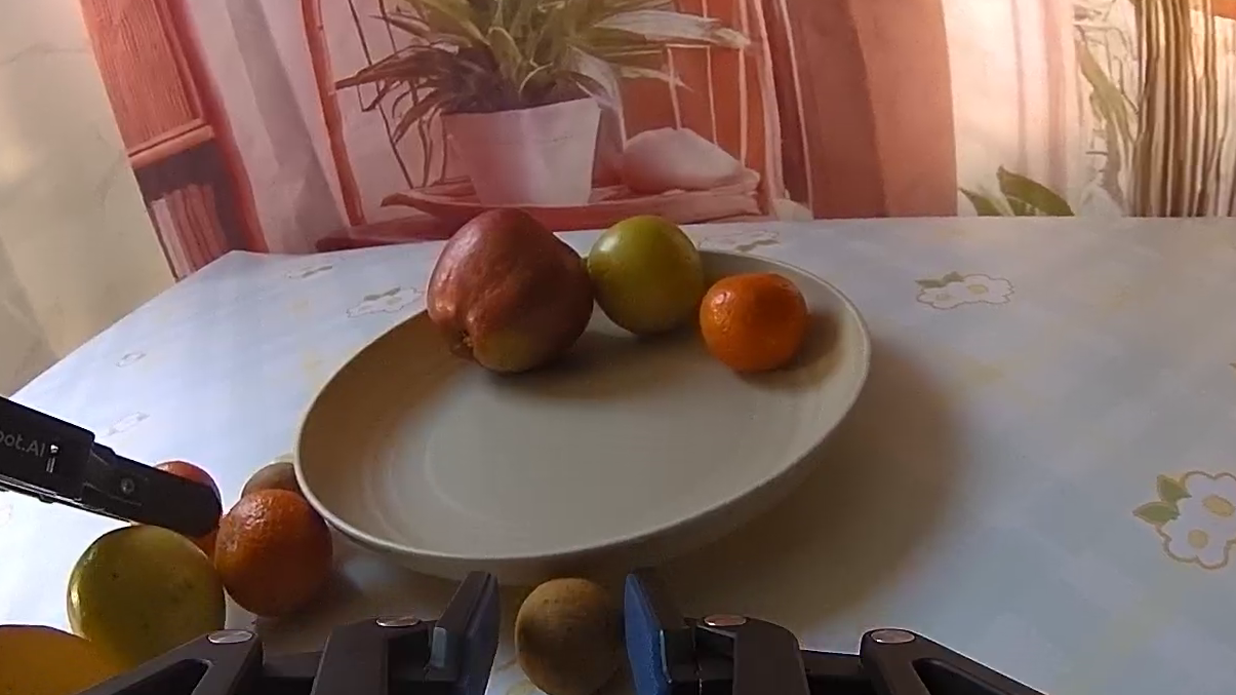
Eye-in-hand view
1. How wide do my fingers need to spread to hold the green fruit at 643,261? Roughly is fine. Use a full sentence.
The green fruit at 643,261 measures 43 millimetres across.
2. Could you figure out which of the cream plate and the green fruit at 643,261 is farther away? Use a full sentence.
Depth comparison of the cream plate and the green fruit at 643,261: the farther is the green fruit.
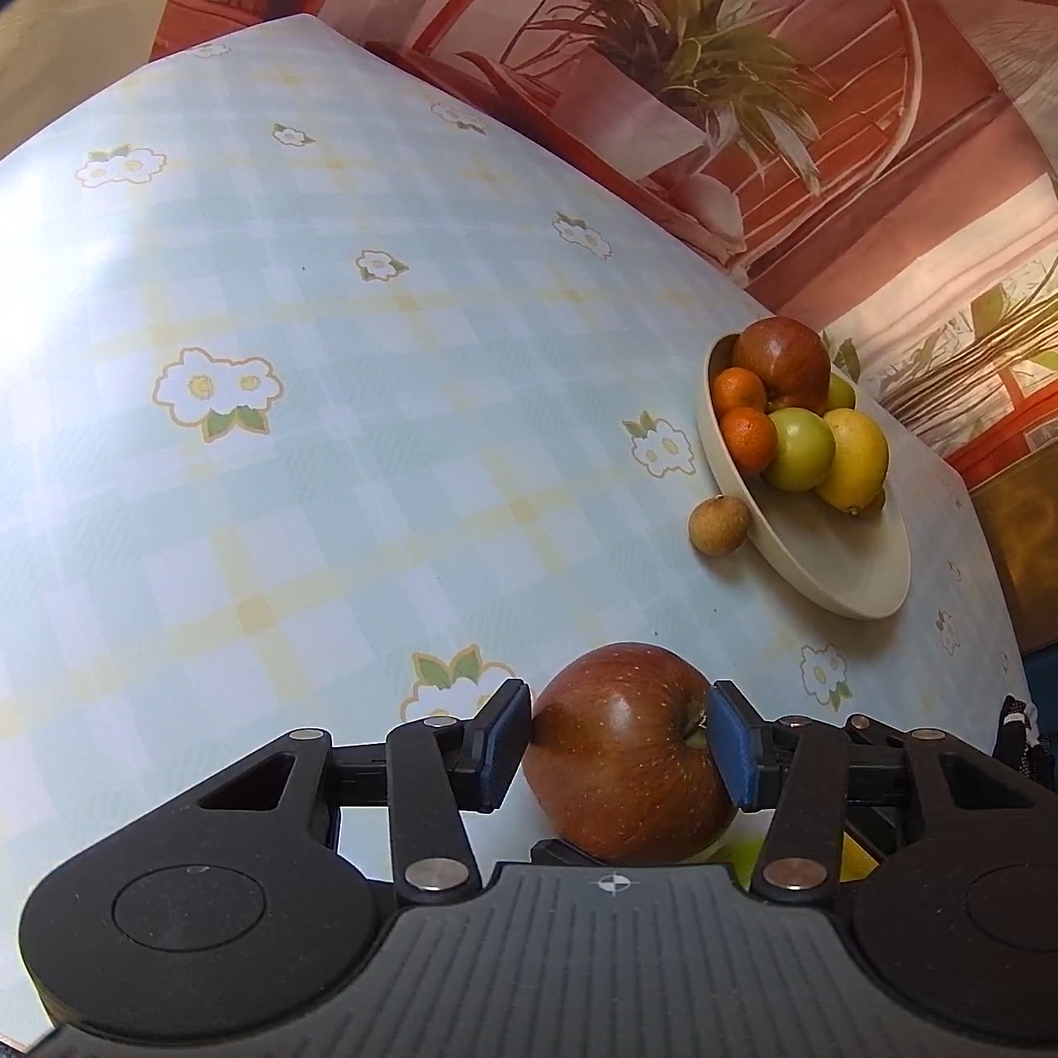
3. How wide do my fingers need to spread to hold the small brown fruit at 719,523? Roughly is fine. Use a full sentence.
The small brown fruit at 719,523 measures 28 millimetres across.
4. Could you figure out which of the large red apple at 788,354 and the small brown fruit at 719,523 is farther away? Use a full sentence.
Depth comparison of the large red apple at 788,354 and the small brown fruit at 719,523: the farther is the large red apple.
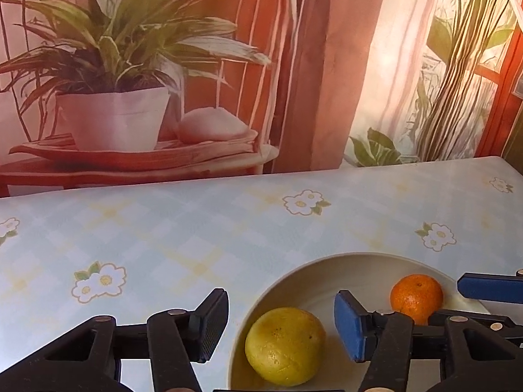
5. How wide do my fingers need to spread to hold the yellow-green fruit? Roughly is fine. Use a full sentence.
The yellow-green fruit measures 43 millimetres across.
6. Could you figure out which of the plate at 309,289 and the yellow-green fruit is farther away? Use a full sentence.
Depth comparison of the plate at 309,289 and the yellow-green fruit: the farther is the plate.
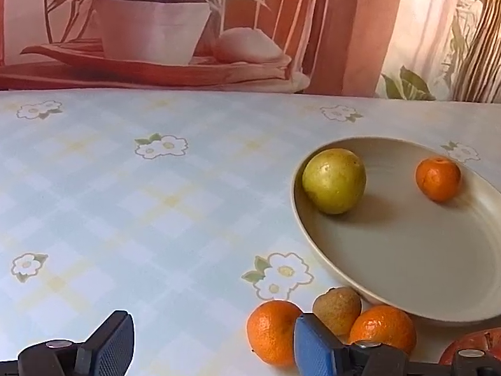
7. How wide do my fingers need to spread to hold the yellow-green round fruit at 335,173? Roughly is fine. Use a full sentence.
The yellow-green round fruit at 335,173 measures 45 millimetres across.
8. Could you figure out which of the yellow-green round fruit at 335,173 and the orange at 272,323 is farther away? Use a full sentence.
Depth comparison of the yellow-green round fruit at 335,173 and the orange at 272,323: the farther is the yellow-green round fruit.
